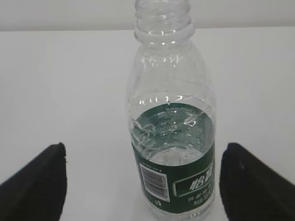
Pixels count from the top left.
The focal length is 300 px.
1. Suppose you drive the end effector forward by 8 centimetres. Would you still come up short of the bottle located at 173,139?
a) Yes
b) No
b
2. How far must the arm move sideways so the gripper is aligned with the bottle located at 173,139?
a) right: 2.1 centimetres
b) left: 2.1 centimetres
a
